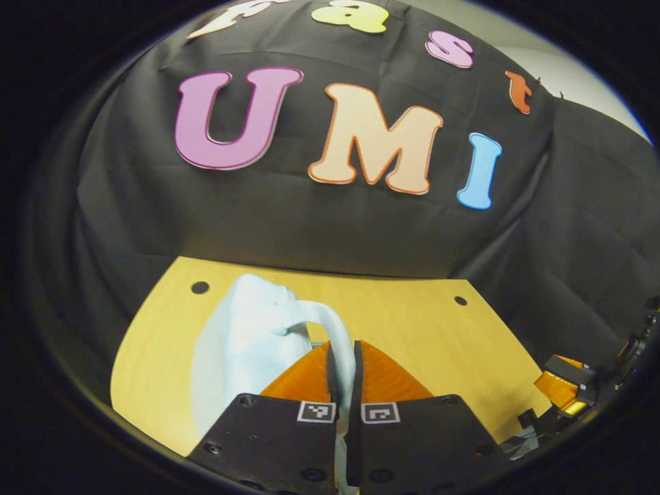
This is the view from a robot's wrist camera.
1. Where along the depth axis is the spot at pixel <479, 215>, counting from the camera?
632 millimetres
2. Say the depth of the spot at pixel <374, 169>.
510 millimetres
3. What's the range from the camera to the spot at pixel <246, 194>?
502 millimetres
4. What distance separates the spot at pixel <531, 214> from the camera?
605 millimetres
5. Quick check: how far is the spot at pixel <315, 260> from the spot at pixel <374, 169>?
335 millimetres
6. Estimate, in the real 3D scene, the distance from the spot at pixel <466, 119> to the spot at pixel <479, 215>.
379 millimetres
